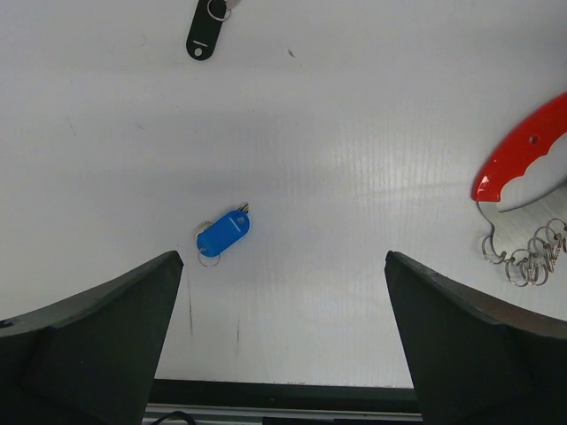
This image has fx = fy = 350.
- Describe the blue key's position with the gripper's fingertips as the reference point: three values x, y, z in millimeters, camera axes x right, y down, z forward.
= (-39, -11, 126)
- Along the camera's axes (x right, y down, z forward), how many millimeters is the curved red plastic segment from the gripper's fingertips in x, in y, and in z? Make each value positive if it lies on that axis's positive side of the fingertips.
= (187, -75, 110)
